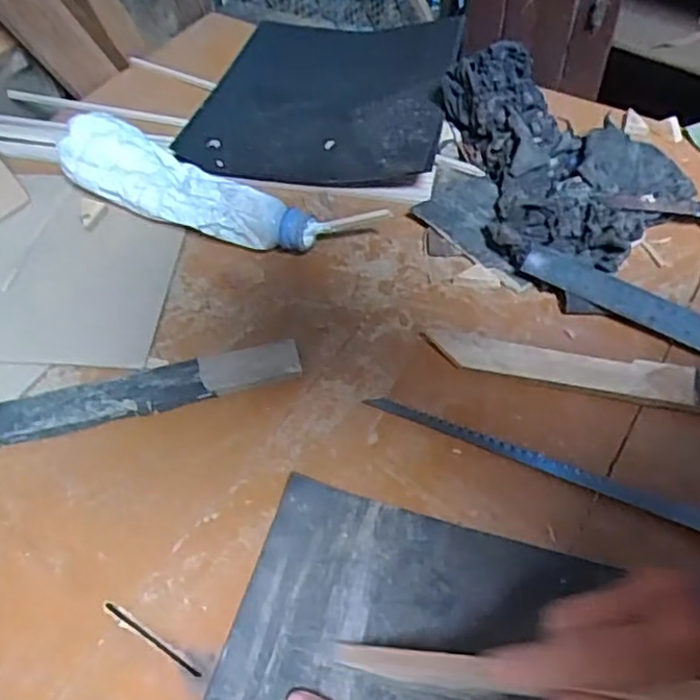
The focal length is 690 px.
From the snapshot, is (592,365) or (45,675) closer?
(45,675)

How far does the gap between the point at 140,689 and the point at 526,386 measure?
299 mm

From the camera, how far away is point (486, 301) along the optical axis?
522mm

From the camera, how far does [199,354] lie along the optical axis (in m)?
0.50

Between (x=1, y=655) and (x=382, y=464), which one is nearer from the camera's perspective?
(x=1, y=655)

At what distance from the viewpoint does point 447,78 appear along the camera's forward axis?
0.60 m

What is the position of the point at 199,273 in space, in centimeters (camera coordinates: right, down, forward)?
(-11.8, -6.0, 54.5)

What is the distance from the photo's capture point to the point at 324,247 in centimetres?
56.1

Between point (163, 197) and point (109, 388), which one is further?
point (163, 197)

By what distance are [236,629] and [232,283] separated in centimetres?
25.9

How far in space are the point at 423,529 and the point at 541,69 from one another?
1216 mm

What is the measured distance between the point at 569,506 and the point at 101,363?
0.33 m

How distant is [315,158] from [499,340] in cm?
24.4

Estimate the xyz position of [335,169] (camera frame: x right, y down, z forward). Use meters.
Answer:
(-0.012, -0.155, 0.595)

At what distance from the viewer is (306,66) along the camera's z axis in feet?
2.31

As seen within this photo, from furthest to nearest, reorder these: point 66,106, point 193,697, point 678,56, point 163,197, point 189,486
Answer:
1. point 678,56
2. point 66,106
3. point 163,197
4. point 189,486
5. point 193,697

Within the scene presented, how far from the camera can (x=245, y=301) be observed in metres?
0.53

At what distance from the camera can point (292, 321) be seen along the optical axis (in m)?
0.52

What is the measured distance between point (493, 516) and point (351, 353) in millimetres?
152

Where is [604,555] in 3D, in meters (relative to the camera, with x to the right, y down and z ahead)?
(0.148, 0.120, 0.404)

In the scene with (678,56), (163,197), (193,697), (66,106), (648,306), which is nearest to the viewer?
(193,697)

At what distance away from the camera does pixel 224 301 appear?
52.8 centimetres

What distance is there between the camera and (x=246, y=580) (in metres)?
0.40
